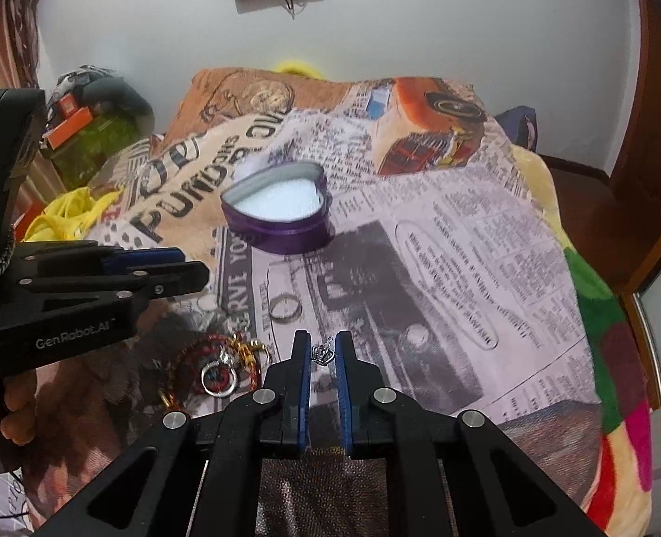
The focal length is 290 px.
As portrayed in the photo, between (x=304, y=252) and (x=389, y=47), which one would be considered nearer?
(x=304, y=252)

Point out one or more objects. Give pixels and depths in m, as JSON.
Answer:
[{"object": "round charm", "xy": [218, 371], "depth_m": 0.148}, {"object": "small silver crown earring", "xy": [324, 355], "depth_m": 0.153}]

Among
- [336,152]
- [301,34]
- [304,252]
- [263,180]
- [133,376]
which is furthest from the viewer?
[301,34]

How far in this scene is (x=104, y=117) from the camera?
104.9 cm

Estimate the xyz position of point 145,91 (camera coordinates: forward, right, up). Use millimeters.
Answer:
(1180, -1074, 1055)

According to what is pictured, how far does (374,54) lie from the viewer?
3.487 feet

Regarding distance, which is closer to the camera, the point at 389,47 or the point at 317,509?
the point at 317,509

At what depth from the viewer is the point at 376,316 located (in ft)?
0.56

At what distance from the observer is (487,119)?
48.4cm

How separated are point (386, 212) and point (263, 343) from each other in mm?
155

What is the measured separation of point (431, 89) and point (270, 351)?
27.07 inches

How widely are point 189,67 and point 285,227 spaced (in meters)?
1.55

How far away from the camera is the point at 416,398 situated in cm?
13.0

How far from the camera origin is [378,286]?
0.19 m

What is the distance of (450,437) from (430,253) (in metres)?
0.16

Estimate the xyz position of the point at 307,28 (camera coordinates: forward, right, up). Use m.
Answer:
(0.977, -0.093, 1.116)

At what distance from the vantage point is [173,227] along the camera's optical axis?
0.24 meters

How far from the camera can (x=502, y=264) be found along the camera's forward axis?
196mm
